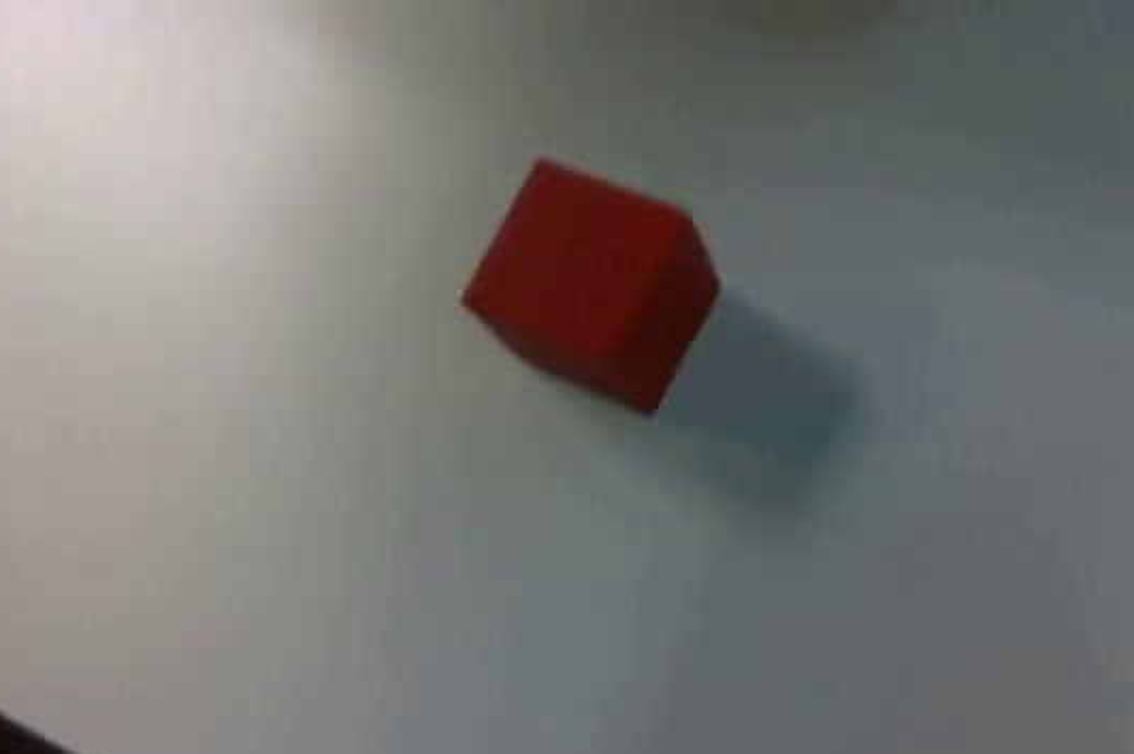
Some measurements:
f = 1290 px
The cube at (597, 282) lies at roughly 34 centimeters from the camera.
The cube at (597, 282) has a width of 7 centimeters.
